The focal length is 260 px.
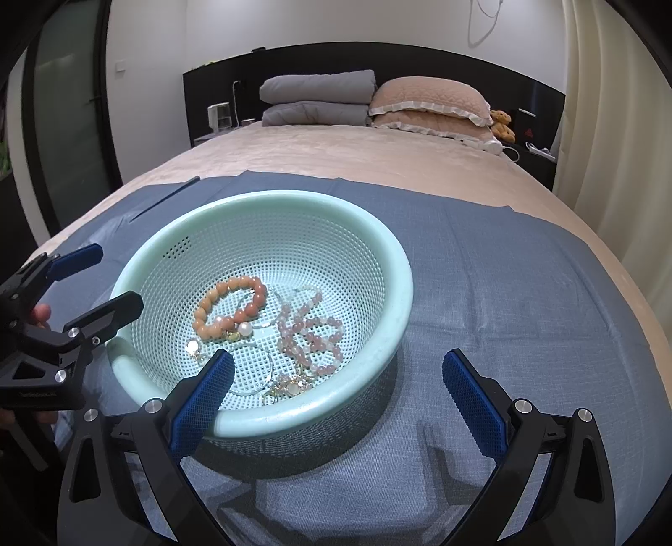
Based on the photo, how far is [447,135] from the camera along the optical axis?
41.40 inches

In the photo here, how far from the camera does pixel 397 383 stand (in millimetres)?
171

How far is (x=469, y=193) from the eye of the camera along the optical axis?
0.446 meters

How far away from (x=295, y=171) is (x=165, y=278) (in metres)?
0.396

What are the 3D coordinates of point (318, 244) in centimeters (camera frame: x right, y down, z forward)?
(-1.4, -3.2, 22.8)

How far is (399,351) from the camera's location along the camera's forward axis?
0.192 metres

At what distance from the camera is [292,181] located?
1.427 ft

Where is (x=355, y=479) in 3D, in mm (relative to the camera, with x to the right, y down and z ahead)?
(13, 118, 119)

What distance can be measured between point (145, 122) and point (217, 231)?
1979 millimetres

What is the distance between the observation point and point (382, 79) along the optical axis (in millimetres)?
1218

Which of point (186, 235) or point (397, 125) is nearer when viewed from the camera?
point (186, 235)

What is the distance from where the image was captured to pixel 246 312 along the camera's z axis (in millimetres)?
210

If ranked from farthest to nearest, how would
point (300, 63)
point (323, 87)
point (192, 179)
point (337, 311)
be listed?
point (300, 63), point (323, 87), point (192, 179), point (337, 311)

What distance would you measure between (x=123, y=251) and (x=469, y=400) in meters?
0.439

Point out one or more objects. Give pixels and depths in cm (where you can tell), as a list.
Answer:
- blue-grey cloth [504,294]: 23.3 cm
- mint-green perforated basket [402,289]: 13.8 cm
- orange bead bracelet [229,306]
- pink bead bracelet [311,331]

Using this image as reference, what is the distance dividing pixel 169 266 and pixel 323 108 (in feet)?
4.146

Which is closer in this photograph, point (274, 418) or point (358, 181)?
point (274, 418)

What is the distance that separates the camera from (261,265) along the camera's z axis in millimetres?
246
